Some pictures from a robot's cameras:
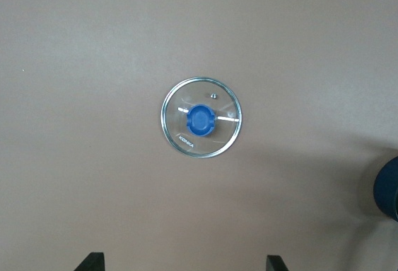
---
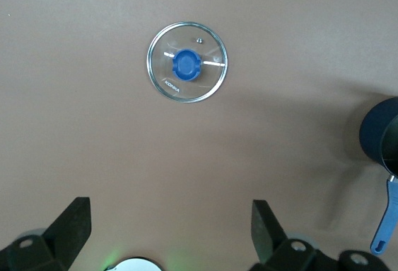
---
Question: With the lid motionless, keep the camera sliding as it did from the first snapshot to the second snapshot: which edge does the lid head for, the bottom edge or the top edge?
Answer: the top edge

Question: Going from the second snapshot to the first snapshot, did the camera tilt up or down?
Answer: up

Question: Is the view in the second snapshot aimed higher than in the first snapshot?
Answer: no

